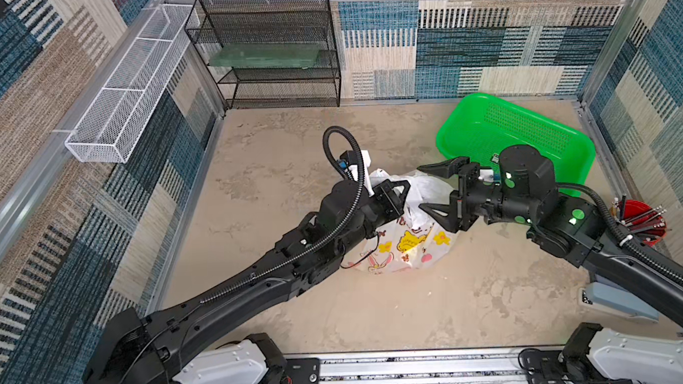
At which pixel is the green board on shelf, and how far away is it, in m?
(248, 55), 1.001 m
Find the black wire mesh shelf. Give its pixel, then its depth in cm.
(266, 50), 109.1 cm
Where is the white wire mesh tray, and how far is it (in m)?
(110, 131), 0.714 m
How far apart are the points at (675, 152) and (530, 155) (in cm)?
59.8
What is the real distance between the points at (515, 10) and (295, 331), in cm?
95.9
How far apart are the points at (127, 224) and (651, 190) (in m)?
1.245
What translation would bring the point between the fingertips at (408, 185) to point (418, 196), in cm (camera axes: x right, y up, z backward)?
1.8, -2.0, 1.0
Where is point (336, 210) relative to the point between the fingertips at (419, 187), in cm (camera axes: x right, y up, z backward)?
-12.8, -1.6, 13.7
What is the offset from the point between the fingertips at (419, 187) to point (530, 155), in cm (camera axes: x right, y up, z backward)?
14.2, 6.4, 15.0
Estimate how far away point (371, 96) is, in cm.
125.8
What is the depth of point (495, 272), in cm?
88.7
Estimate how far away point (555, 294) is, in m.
0.854
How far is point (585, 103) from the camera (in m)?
1.260
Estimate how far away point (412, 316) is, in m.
0.832
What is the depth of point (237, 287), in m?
0.481
